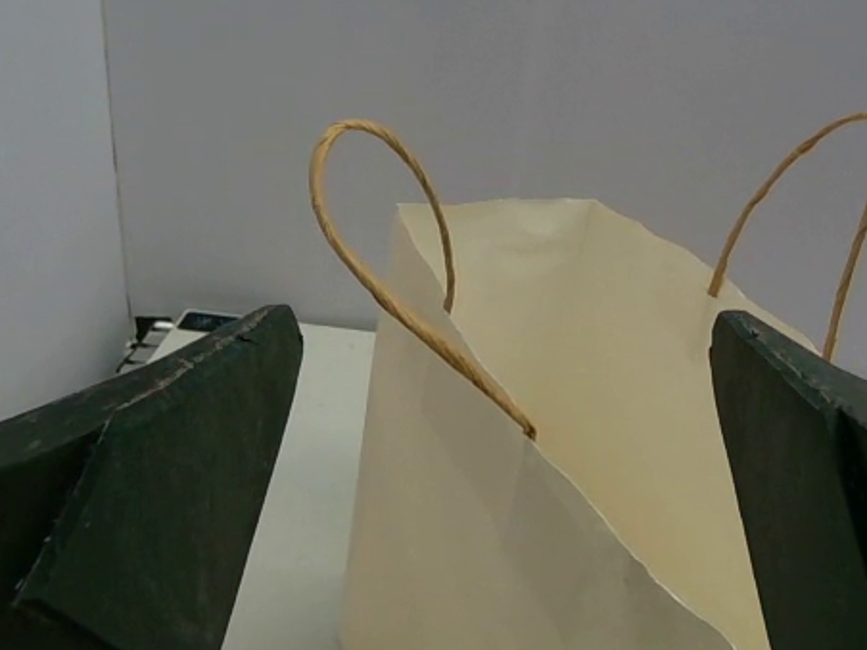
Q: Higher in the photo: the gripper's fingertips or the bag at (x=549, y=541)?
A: the gripper's fingertips
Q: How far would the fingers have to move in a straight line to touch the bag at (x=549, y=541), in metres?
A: ~0.106m
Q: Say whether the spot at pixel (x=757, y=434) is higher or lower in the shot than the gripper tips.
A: lower
